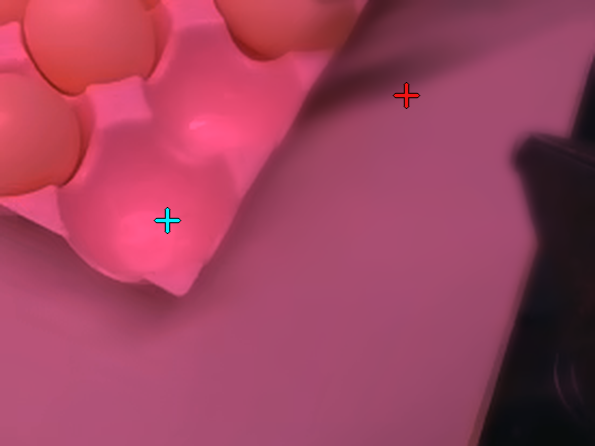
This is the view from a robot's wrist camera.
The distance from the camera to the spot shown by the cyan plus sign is 25.0 centimetres.
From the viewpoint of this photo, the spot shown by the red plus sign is 31.0 centimetres away.
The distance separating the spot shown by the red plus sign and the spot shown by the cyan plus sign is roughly 10.7 centimetres.
